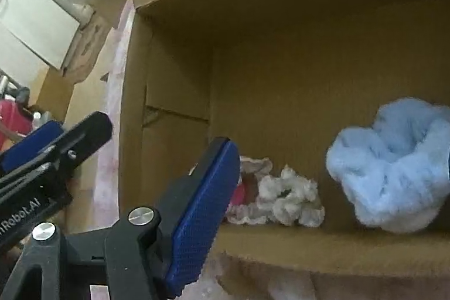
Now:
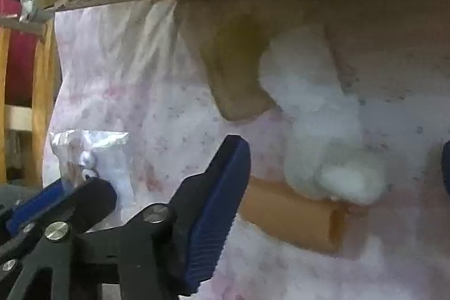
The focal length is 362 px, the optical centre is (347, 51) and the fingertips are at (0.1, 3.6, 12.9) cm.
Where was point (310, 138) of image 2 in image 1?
out of view
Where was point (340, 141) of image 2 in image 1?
out of view
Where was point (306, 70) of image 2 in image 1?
[297, 290]
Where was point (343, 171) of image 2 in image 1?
out of view
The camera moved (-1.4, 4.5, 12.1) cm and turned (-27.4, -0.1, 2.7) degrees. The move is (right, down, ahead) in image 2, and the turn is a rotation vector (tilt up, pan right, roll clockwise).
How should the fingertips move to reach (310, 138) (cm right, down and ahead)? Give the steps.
Match in image 1: out of view, so can't triangulate
Depth ≈ 12.5 cm
Right of the camera = (x − centre x) × depth ÷ focal length = (310 − 347) × 12.5 ÷ 362 = -1.3 cm
Down from the camera = (y − centre y) × depth ÷ focal length = (138 − 51) × 12.5 ÷ 362 = 3.0 cm
Offset = (right, down, depth) − fingertips = (-1.3, 3.0, 12.5) − (0.1, 3.6, 12.9) = (-1.4, -0.6, -0.4) cm
Would the fingertips close on that exact spot? yes
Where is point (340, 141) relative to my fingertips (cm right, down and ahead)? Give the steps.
Match in image 1: out of view, so can't triangulate
Depth ≈ 12.6 cm
Right of the camera = (x − centre x) × depth ÷ focal length = (340 − 347) × 12.6 ÷ 362 = -0.2 cm
Down from the camera = (y − centre y) × depth ÷ focal length = (141 − 51) × 12.6 ÷ 362 = 3.1 cm
Offset = (right, down, depth) − fingertips = (-0.2, 3.1, 12.6) − (0.1, 3.6, 12.9) = (-0.3, -0.5, -0.3) cm
Would the fingertips close on that exact spot? yes
